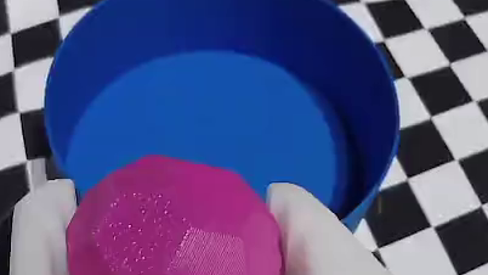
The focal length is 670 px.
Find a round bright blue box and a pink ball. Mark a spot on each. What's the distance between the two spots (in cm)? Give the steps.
Round bright blue box: pixel (237, 71), depth ~ 24.0 cm
Pink ball: pixel (175, 247), depth ~ 9.8 cm
Difference across the image ~ 3.4 cm
Depth difference = 24.0 - 9.8 = 14.2 cm
Distance = sqrt(difference across the image**2 + depth difference**2) = sqrt(3.4**2 + 14.2**2) = 14.6 cm
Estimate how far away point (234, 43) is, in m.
0.24
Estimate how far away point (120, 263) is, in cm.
9.9
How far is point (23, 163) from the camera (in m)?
0.21
